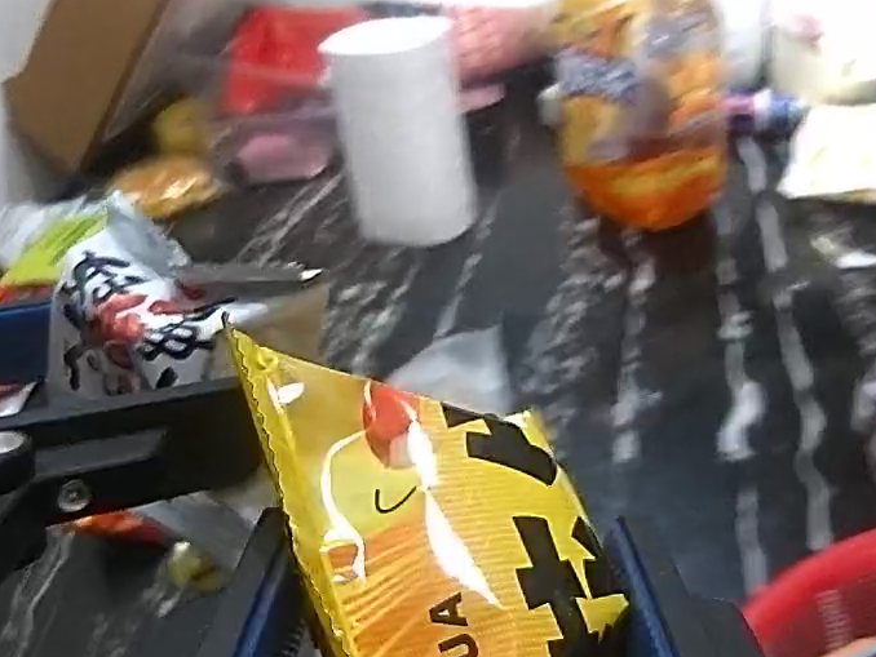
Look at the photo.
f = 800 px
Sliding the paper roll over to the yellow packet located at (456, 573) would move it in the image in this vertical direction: down.
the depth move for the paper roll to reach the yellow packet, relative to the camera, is closer
